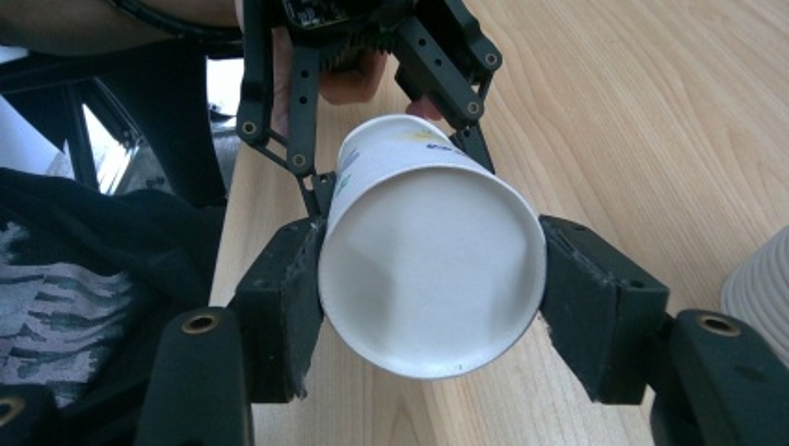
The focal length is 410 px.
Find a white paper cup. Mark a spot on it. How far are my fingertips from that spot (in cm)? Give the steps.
Where the fingertips would meet: pixel (425, 246), depth: about 11.2 cm
White paper cup: pixel (430, 266), depth: about 8.7 cm
Forward = object depth - fingertip depth = 8.7 - 11.2 = -2.5 cm
Right of the fingertips: about -0.1 cm
Down from the fingertips: about 0.3 cm
Total distance = sqrt(forward^2 + right^2 + down^2) = sqrt((-2.5)^2 + (-0.1)^2 + 0.3^2) = 2.5 cm
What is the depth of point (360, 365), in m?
0.194
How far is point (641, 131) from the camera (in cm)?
27.0
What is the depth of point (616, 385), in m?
0.074
